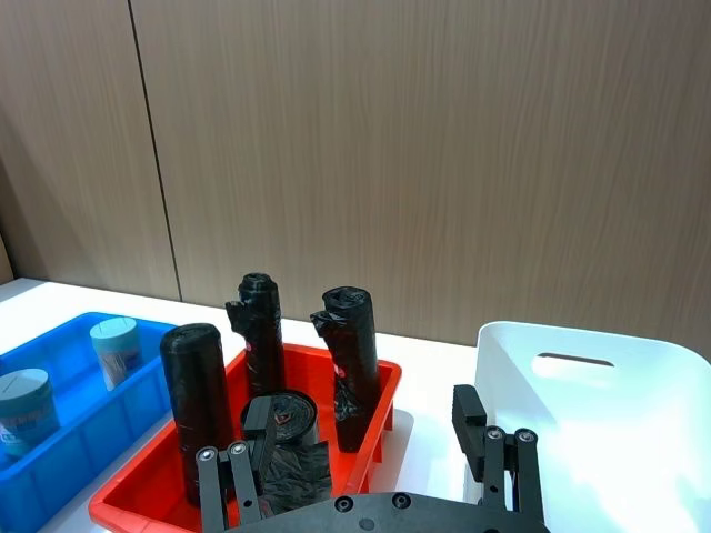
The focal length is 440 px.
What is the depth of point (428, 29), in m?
0.501
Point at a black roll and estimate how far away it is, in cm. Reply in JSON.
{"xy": [191, 349], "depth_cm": 32.6}
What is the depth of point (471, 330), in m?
0.622
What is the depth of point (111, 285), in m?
0.799
